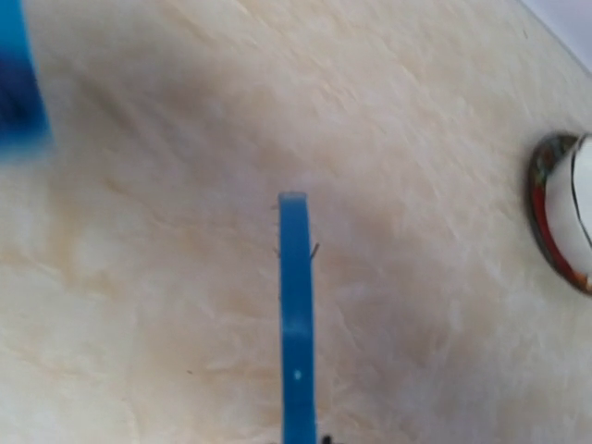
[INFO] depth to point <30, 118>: 10 inches
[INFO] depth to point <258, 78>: 13 inches
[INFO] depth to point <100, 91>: 11 inches
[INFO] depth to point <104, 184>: 11 inches
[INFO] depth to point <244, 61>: 13 inches
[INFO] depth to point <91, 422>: 9 inches
